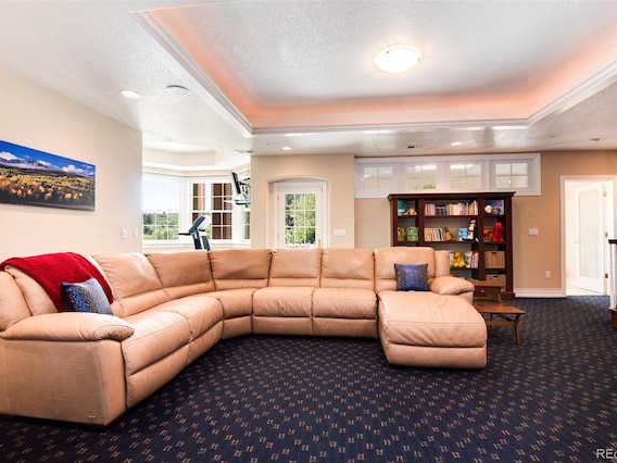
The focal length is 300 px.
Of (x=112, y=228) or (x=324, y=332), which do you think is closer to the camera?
(x=324, y=332)

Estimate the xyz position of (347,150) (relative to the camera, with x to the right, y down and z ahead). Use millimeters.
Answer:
(663, -1374, 5155)

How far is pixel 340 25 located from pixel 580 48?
2218mm

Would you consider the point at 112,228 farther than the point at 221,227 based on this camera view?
No

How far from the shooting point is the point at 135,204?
14.3 ft

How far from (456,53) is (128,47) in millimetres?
2777

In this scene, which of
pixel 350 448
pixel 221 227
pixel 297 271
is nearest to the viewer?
pixel 350 448

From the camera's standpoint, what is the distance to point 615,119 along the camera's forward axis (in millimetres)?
3653

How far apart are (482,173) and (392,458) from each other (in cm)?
521

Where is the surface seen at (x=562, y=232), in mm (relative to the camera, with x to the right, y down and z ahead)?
(4456, 9, 5186)

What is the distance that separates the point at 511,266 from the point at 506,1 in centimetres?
416

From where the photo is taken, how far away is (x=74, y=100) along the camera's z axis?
3.42 metres

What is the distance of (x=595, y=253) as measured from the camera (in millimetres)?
5624

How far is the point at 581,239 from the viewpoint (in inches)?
240

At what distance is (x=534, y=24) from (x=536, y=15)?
0.12 metres

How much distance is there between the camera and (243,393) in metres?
2.15

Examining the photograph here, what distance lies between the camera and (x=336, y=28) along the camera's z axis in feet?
8.02

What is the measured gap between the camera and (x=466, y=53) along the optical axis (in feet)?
9.04

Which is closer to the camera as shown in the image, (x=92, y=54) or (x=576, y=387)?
(x=576, y=387)

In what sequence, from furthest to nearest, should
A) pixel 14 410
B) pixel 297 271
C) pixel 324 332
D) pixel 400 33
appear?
pixel 297 271, pixel 324 332, pixel 400 33, pixel 14 410

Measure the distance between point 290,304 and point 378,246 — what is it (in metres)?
2.86

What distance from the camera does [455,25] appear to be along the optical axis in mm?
2359

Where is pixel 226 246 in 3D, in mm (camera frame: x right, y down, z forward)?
(-1867, 336, 7059)
